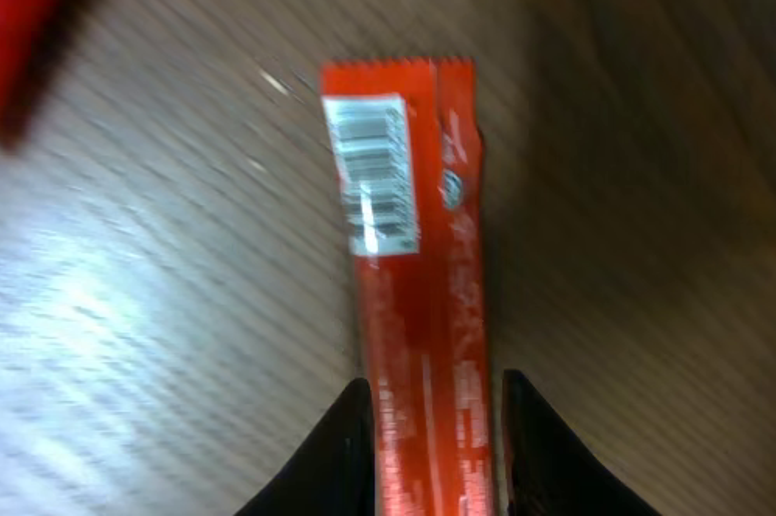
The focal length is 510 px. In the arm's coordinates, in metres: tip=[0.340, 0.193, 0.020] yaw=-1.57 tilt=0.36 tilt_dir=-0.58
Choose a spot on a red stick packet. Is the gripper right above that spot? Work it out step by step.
Red stick packet: pixel (400, 103)
Going straight down, the gripper lands at: (411, 390)
Gap right in the picture ≈ -0.003 m
Gap up in the picture ≈ 0.059 m
Picture right, in the arm's axes = (cos(yaw), sin(yaw)) = (cos(-1.57), sin(-1.57)) = (0.001, -1.000)
Picture up, in the arm's axes = (-sin(yaw), cos(yaw)) = (1.000, 0.001)
Move = gap right · picture right + gap up · picture up = -0.003 · (0.001, -1.000) + 0.059 · (1.000, 0.001) = (0.059, 0.003) m
Goal = tip + move = (0.340, 0.193) + (0.059, 0.003) = (0.399, 0.196) m
Distance to move = √(0.059² + 0.003²) = 0.059 m
Lined up (within 0.02 m)? 0.059 ≥ 0.02, so no
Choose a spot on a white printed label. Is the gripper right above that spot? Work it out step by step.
White printed label: pixel (369, 125)
Going straight down, the gripper lands at: (411, 390)
Gap right in the picture ≈ -0.009 m
Gap up in the picture ≈ 0.055 m
Picture right, in the arm's axes = (cos(yaw), sin(yaw)) = (cos(-1.57), sin(-1.57)) = (0.001, -1.000)
Picture up, in the arm's axes = (-sin(yaw), cos(yaw)) = (1.000, 0.001)
Move = gap right · picture right + gap up · picture up = -0.009 · (0.001, -1.000) + 0.055 · (1.000, 0.001) = (0.055, 0.009) m
Goal = tip + move = (0.340, 0.193) + (0.055, 0.009) = (0.395, 0.202) m
Distance to move = √(0.055² + 0.009²) = 0.056 m
Lined up (within 0.02 m)? 0.056 ≥ 0.02, so no
